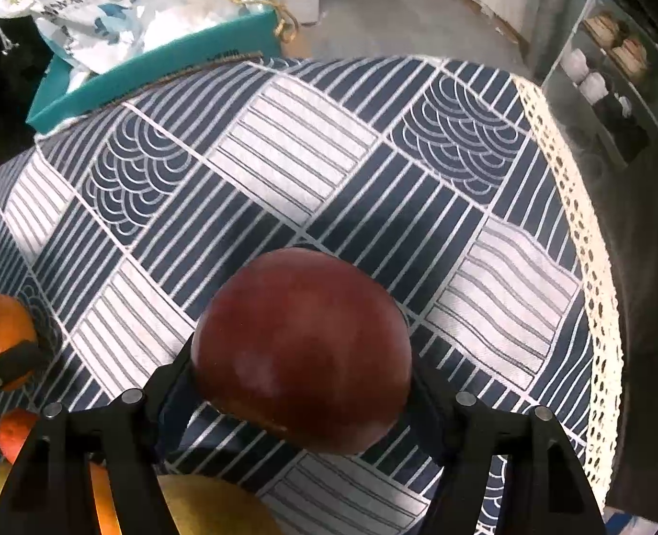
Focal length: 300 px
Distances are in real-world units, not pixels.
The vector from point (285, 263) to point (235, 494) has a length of 0.10 m.
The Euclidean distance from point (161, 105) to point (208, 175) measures 0.07 m.
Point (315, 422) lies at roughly 0.08 m from the camera.
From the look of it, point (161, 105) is 0.15 m from the camera.
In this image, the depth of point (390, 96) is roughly 0.15 m.
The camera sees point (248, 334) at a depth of 0.08 m.
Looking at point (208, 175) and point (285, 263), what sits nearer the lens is point (285, 263).
